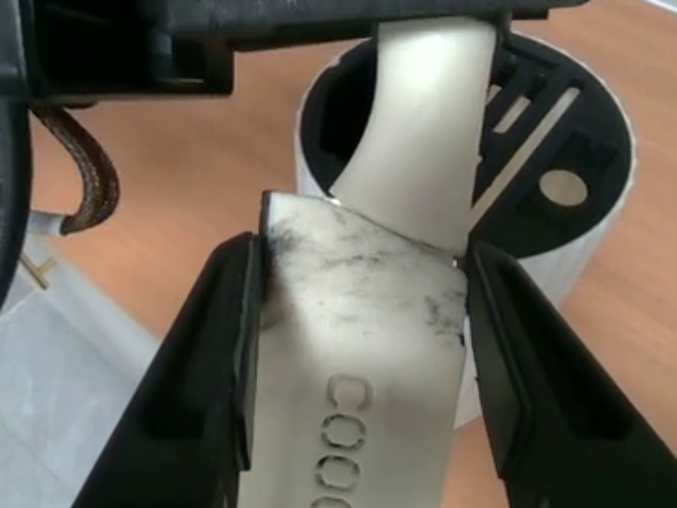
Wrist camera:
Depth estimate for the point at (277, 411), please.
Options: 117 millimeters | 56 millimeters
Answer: 117 millimeters
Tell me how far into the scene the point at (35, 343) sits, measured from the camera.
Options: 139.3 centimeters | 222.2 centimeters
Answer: 139.3 centimeters
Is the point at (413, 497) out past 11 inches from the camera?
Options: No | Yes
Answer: No
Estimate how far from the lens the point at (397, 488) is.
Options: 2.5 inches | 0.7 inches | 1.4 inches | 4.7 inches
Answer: 4.7 inches
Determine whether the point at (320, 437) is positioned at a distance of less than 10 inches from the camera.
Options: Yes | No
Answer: Yes
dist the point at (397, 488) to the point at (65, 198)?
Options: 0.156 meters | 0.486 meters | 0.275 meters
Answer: 0.486 meters
